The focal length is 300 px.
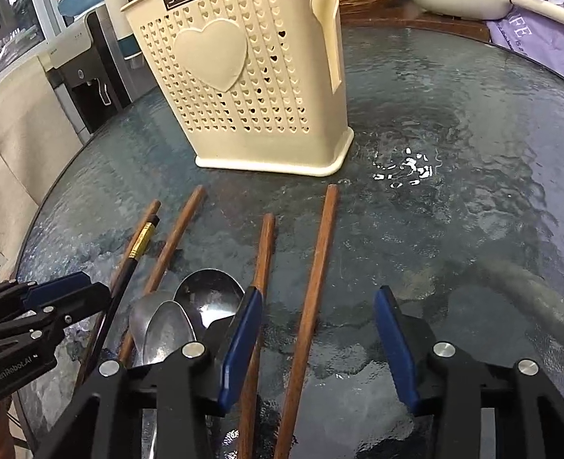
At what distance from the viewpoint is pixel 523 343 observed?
0.330 feet

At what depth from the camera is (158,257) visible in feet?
0.656

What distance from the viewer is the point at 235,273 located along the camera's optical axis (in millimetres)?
175

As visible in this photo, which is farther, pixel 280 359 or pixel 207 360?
pixel 280 359

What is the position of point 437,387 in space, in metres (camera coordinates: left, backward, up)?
(-0.038, -0.060, -0.041)

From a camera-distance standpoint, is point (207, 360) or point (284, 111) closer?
point (207, 360)

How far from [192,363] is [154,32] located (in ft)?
0.658

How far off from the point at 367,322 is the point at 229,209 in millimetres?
126

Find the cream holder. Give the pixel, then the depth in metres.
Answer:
(260,83), 0.167 metres

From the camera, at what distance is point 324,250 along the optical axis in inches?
6.38

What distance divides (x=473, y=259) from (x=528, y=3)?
0.642 metres

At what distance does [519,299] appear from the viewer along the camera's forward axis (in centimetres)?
11.5

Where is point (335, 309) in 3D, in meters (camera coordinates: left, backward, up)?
(-0.026, -0.144, -0.041)

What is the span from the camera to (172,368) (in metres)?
0.069

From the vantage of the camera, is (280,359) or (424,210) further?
(424,210)

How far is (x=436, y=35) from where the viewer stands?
0.400 m

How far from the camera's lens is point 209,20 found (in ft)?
0.454

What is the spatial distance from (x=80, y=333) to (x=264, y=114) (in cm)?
20.7
